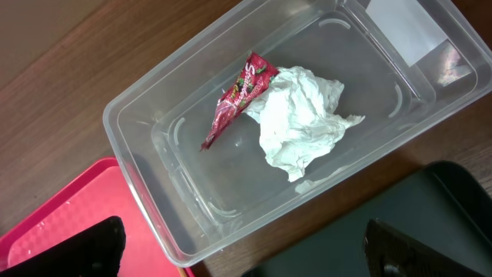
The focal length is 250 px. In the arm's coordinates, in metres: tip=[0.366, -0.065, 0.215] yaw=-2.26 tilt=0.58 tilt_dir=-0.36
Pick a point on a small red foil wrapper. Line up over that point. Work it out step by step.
Small red foil wrapper: at (258, 71)
Going straight down, the gripper lands at: (281, 186)
Error right in the picture ≈ -0.024 m
Error up in the picture ≈ 0.136 m
Picture right, in the arm's axes = (cos(yaw), sin(yaw)) = (cos(-2.26), sin(-2.26)) = (-0.636, -0.772)
Picture up, in the arm's axes = (-sin(yaw), cos(yaw)) = (0.772, -0.636)
Move = error right × picture right + error up × picture up = -0.024 × (-0.636, -0.772) + 0.136 × (0.772, -0.636) = (0.120, -0.068) m
Target = tip + move = (0.366, -0.065) + (0.120, -0.068) = (0.486, -0.133) m
Length of the move = √(0.120² + (-0.068)²) = 0.138 m
Already lined up (within 0.02 m)? 0.138 ≥ 0.02, so no
